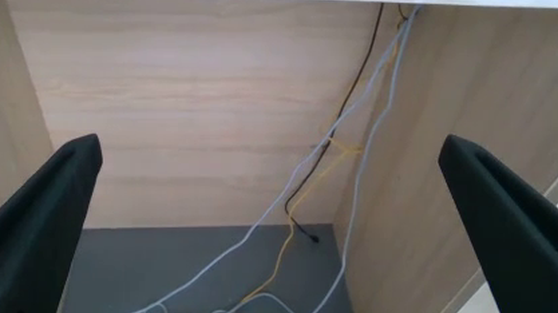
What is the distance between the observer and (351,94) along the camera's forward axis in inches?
39.16

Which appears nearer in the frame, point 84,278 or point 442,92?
point 442,92

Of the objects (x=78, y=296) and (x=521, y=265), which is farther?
(x=78, y=296)

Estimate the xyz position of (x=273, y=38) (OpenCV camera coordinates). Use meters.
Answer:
(-0.010, -0.228, 0.883)

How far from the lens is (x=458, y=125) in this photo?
28.73 inches

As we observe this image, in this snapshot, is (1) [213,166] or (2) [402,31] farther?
(1) [213,166]

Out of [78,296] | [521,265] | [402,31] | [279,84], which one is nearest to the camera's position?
[521,265]

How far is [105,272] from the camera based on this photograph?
3.696ft

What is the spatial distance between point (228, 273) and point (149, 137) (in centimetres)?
41.8

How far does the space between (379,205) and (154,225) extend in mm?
617

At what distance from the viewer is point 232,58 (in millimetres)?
902

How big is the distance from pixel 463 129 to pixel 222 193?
2.117 feet

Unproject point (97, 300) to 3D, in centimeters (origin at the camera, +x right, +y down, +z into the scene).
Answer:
(-44.8, 35.6, 107.6)

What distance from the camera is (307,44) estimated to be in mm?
904

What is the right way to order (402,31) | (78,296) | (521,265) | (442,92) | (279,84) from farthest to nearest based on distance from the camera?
1. (78,296)
2. (279,84)
3. (402,31)
4. (442,92)
5. (521,265)

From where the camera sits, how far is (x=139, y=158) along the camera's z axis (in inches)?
41.59

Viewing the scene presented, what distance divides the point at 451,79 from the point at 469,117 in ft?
0.253

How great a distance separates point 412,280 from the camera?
871mm

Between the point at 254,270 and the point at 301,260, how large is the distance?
13.2cm

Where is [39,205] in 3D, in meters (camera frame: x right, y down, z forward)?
(-0.053, 0.011, 0.096)

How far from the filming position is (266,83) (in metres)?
0.955

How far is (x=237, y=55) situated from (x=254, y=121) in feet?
0.578

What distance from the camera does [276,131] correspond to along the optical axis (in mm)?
1051
